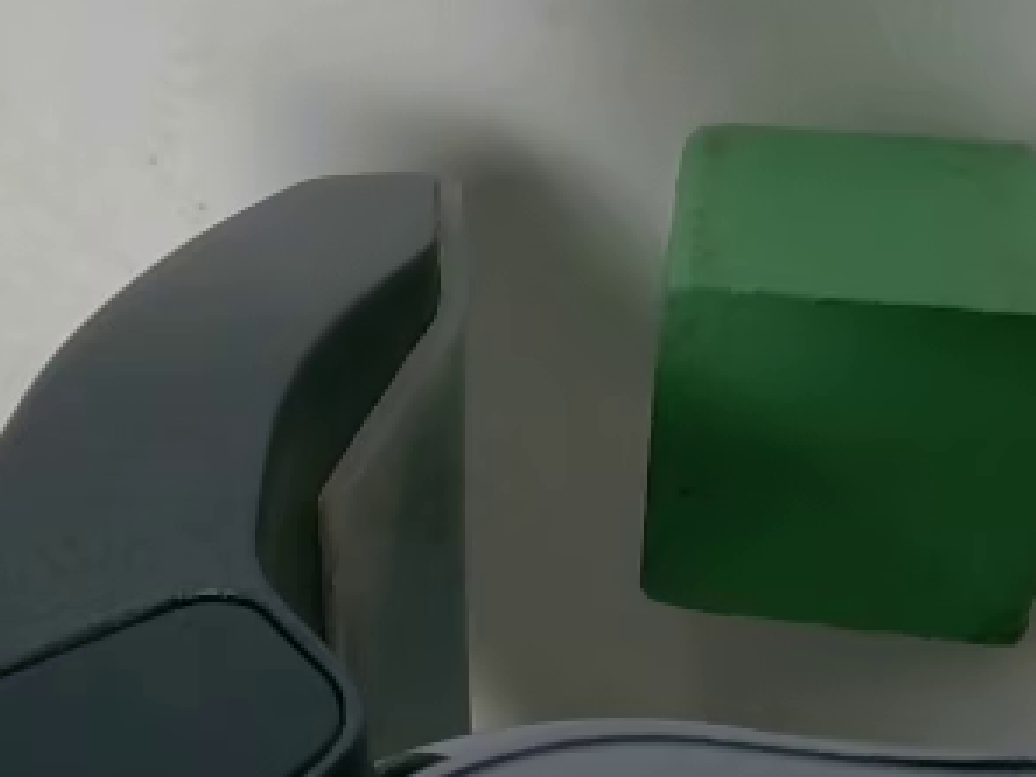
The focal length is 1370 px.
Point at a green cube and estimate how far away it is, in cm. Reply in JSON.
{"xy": [880, 299], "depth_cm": 12.0}
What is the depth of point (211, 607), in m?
0.075
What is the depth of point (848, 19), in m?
0.148
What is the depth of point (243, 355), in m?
0.092
